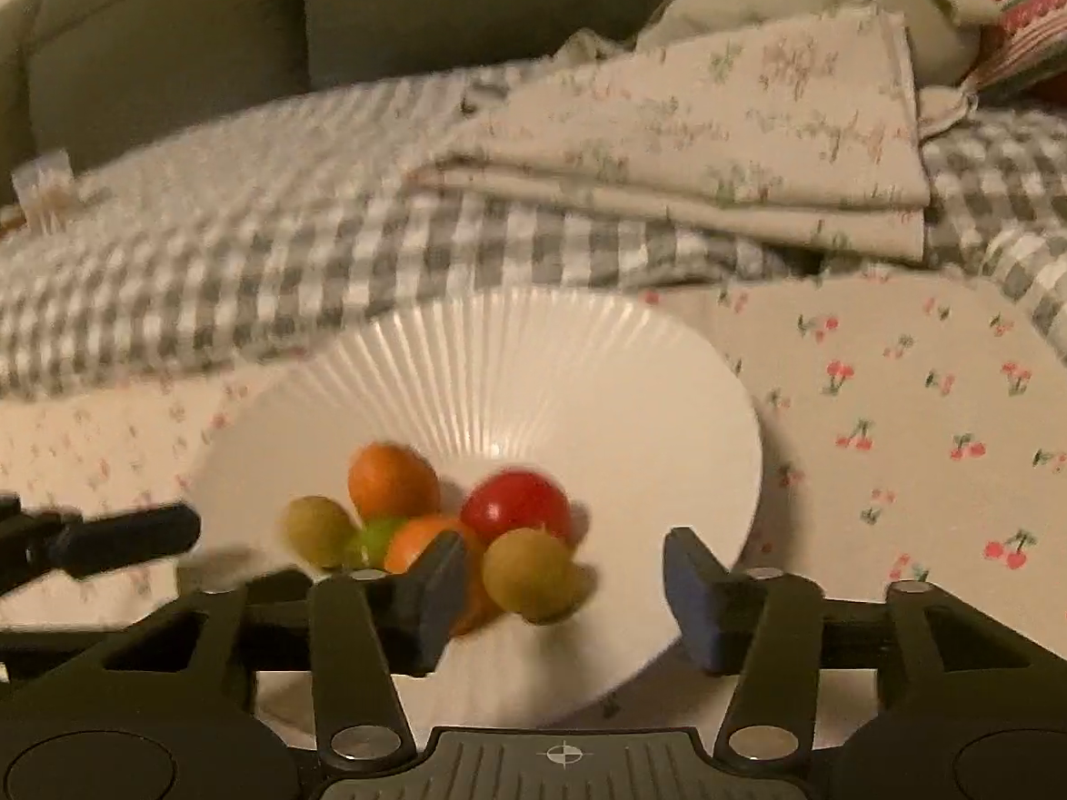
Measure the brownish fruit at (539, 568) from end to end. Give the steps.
Real span ≈ 2.7 cm
Edge pixels: (514, 615), (556, 537)
Span in pixels = √((556 - 514)² + (615 - 537)²) = 89 px
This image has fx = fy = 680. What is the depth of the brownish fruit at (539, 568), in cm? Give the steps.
Distance from the camera = focal length · real span / span in pixels = 680 · 2.7 / 89 = 20.6 cm
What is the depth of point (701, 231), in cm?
34.5
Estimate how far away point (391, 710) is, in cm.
6.3
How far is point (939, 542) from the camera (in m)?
0.197
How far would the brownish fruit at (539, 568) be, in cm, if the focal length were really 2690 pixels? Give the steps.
Distance from the camera = focal length · real span / span in pixels = 2690 · 2.7 / 89 = 81.6 cm
